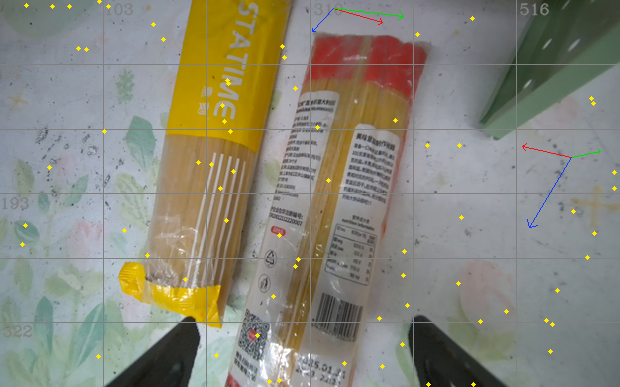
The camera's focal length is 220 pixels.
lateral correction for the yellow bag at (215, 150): left
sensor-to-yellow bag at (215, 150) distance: 15.9 centimeters
